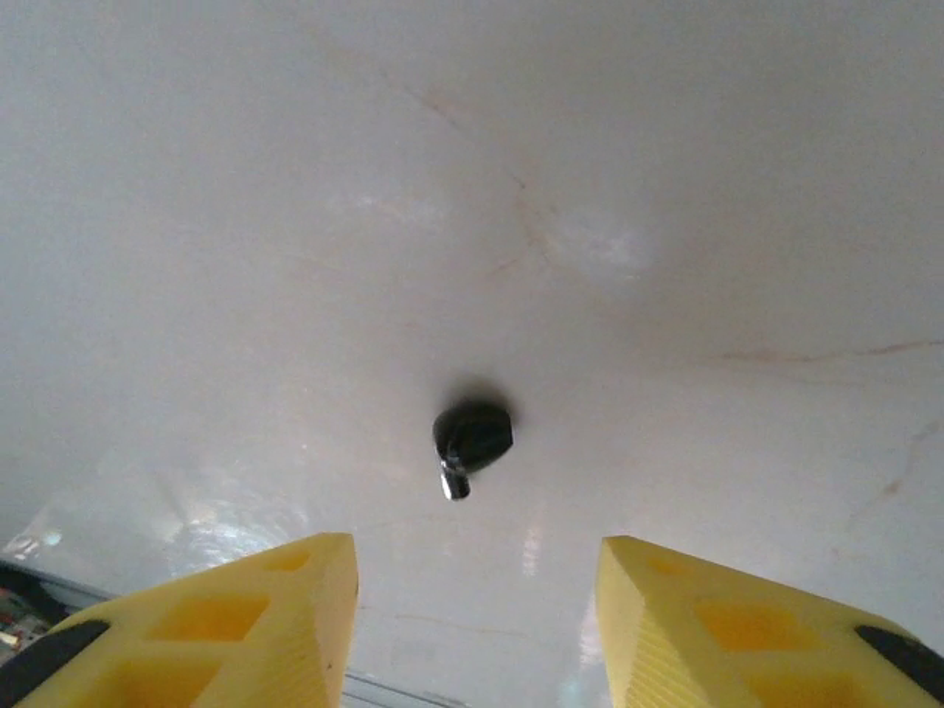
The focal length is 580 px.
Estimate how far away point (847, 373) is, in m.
0.094
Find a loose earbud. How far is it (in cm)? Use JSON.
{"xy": [472, 440], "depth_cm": 11.7}
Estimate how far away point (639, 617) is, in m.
0.072
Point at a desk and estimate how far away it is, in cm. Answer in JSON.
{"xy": [221, 177], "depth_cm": 10.1}
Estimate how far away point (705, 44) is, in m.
0.069
